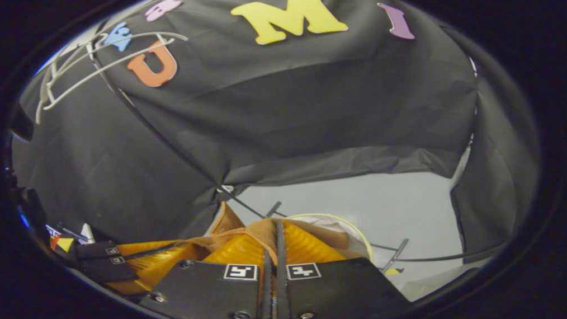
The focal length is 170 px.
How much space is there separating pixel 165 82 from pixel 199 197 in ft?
3.372

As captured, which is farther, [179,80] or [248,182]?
[248,182]

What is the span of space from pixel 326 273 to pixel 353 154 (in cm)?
106.2

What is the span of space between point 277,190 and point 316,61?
0.921 metres

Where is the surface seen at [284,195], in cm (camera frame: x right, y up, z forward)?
(0.7, -26.2, 109.2)

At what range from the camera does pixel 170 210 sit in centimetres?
101.1

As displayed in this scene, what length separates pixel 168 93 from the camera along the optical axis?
1.878 ft

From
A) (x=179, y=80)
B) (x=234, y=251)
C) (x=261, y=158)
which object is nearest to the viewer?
(x=234, y=251)

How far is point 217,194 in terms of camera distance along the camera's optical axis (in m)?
1.283

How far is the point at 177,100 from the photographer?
2.056ft

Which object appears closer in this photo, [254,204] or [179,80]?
[179,80]

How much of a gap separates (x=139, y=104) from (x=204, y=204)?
107.0 centimetres

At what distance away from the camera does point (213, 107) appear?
771 mm

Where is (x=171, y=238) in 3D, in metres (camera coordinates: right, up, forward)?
(-0.884, -0.695, 0.974)

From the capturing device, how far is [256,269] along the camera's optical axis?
0.066 metres

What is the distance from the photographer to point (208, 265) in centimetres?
6.3

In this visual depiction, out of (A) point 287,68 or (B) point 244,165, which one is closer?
(A) point 287,68

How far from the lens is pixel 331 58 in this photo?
55.2 cm

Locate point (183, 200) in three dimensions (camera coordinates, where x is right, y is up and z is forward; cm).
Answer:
(-78.2, -35.2, 111.5)

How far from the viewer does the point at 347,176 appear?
3.310ft

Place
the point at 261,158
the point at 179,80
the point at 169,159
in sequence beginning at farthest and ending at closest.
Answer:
the point at 261,158 → the point at 169,159 → the point at 179,80

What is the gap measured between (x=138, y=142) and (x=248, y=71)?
697 millimetres

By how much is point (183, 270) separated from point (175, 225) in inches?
53.66
